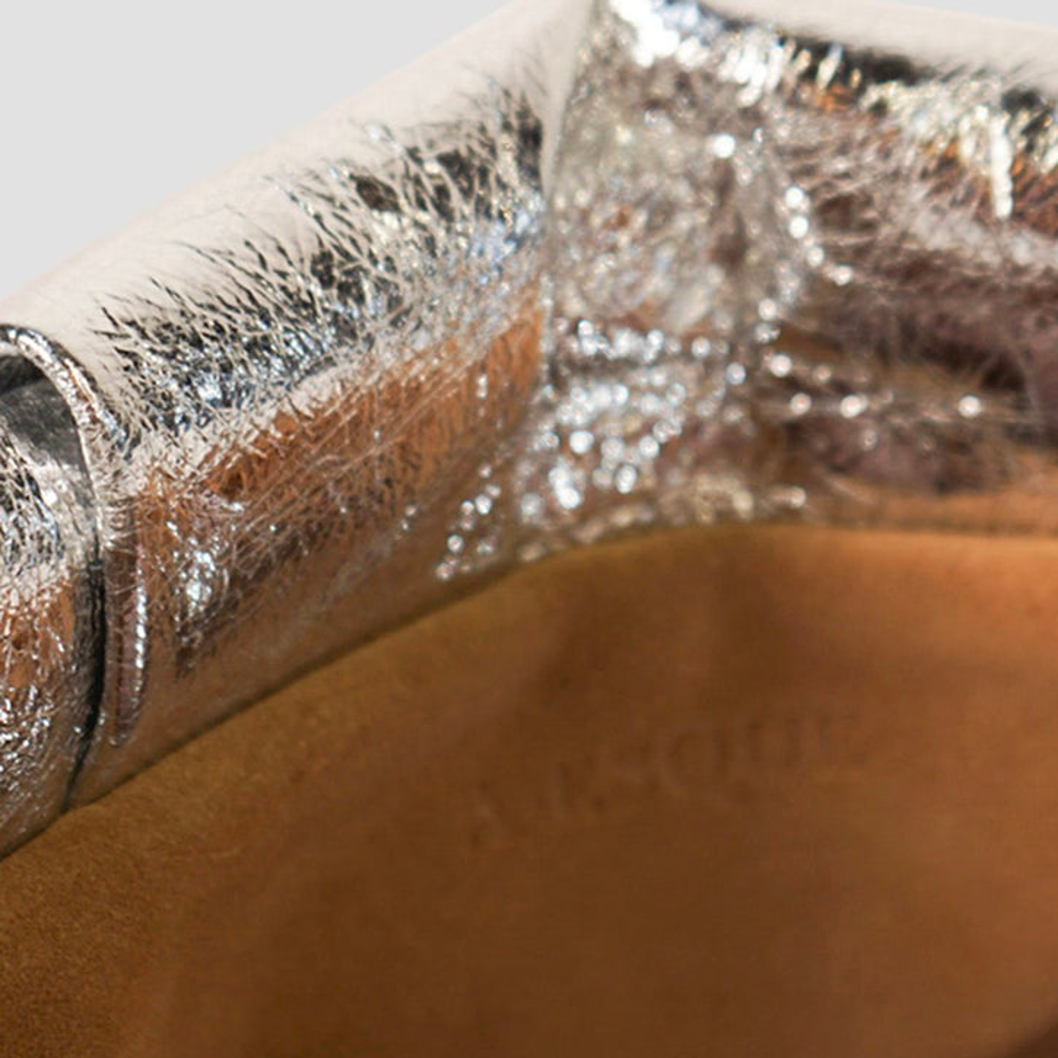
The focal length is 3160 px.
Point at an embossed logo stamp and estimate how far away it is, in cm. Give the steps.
Location: (673, 771)
Endpoints: (473, 812), (869, 728)
Size in pixels = sqrt((869 - 473)**2 + (812 - 728)**2) = 405 px
Physical size ~ 4.8 cm
Depth = focal length * physical size / size in pixels = 3160 * 4.8 / 405 = 37.5 cm
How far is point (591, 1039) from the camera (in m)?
0.378
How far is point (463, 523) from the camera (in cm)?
35.4
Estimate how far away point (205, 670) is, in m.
0.321
